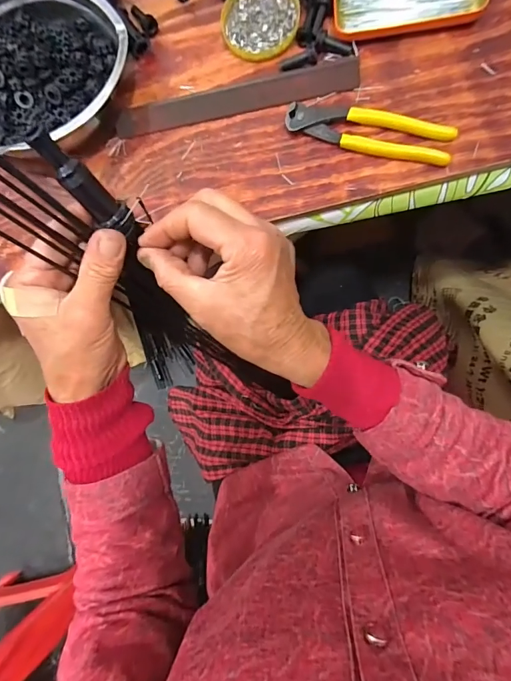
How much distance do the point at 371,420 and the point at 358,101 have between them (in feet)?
1.089

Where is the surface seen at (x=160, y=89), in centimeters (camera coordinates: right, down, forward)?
(-10.8, -28.6, 43.6)

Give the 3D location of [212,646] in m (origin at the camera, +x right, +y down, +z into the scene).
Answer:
(-0.024, 0.172, 0.217)

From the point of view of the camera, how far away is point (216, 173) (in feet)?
1.369

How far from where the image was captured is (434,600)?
0.682 feet

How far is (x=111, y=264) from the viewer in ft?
0.801

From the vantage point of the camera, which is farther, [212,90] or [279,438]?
[279,438]

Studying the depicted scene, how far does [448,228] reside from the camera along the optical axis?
40.18 inches

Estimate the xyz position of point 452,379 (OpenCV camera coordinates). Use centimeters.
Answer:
(42.1, 8.3, 81.6)

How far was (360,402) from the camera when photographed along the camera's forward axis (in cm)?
25.9

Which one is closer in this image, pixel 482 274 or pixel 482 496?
pixel 482 496

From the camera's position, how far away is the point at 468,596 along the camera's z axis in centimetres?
20.1

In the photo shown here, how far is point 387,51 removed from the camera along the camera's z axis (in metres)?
0.394

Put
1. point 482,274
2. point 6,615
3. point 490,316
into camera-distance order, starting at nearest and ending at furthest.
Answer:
point 490,316 < point 482,274 < point 6,615

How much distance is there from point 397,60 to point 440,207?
2.375 ft

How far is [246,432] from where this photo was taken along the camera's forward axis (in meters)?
0.521

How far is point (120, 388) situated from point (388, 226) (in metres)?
1.004

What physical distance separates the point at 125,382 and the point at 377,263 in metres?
0.988

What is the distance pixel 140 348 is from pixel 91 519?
0.957 m

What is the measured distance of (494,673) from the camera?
16.9cm

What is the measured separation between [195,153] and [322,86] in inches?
5.93

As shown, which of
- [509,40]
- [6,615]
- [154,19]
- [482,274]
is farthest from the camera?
[6,615]

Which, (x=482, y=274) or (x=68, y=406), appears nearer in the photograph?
(x=68, y=406)
